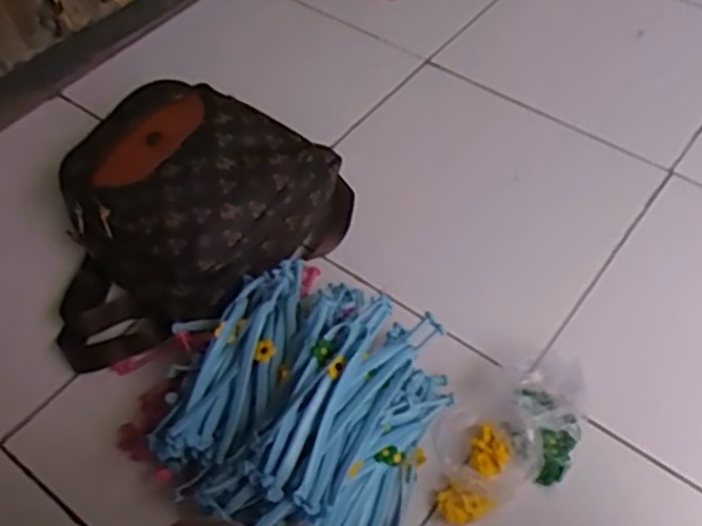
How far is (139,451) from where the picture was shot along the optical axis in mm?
749

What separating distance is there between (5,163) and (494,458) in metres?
0.728

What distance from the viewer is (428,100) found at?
3.476 ft

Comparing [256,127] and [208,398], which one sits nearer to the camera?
[208,398]

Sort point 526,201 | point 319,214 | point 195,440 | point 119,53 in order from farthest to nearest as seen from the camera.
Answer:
point 119,53
point 526,201
point 319,214
point 195,440

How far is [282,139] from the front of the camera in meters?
0.804

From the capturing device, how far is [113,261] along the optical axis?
824 millimetres

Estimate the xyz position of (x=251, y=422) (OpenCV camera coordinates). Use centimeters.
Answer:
(-9.2, 14.6, 67.7)

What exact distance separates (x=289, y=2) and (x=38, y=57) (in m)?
0.398

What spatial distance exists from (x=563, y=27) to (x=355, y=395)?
0.774m

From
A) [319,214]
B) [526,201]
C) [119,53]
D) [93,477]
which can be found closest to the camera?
[93,477]

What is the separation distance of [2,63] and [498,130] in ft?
2.214

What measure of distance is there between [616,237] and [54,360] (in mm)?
676

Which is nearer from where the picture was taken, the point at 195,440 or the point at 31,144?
the point at 195,440

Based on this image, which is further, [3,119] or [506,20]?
[506,20]

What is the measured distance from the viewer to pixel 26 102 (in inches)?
39.76

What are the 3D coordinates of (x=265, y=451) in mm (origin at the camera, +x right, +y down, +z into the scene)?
(-73, 162, 631)

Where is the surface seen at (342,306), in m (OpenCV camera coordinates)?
(-0.008, 0.042, 0.708)

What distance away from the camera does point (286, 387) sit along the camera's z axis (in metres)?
0.661

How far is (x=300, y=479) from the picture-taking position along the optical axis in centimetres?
62.7

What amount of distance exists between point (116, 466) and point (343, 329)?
0.944 ft

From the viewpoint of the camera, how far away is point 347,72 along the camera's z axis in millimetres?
1073

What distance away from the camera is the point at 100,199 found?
79.0 centimetres
